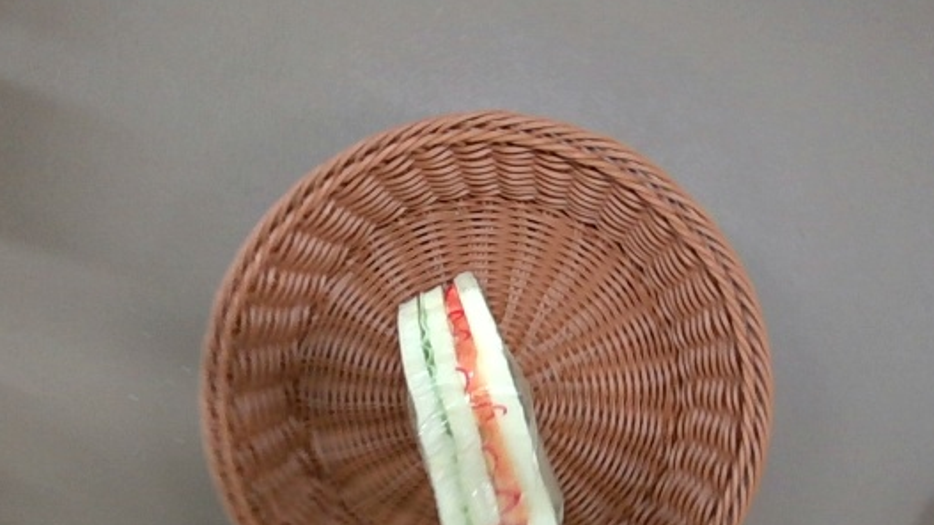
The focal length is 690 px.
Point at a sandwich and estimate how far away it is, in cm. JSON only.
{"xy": [474, 433], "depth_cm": 30.4}
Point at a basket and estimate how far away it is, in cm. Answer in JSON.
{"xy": [649, 355], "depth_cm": 39.0}
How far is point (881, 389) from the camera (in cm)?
40.8
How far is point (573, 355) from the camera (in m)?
0.387
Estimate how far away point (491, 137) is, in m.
0.333
